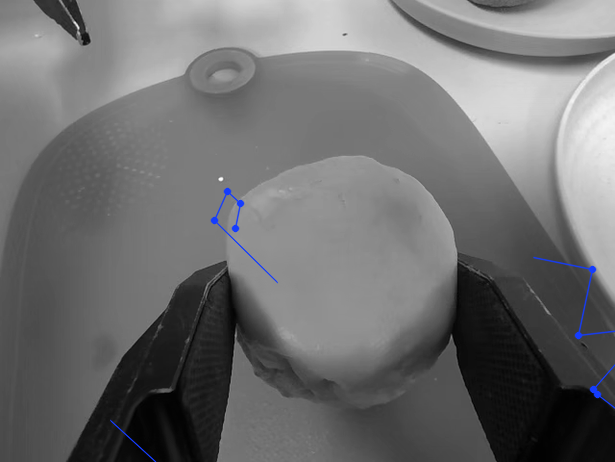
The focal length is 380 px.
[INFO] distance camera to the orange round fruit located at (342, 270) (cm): 8.0
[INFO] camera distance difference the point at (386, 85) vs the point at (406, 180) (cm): 9.8
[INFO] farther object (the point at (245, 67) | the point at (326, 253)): point at (245, 67)
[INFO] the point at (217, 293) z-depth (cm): 7.9
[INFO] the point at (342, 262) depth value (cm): 8.1
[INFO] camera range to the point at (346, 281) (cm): 7.9
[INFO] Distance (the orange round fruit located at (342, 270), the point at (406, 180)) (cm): 2.8
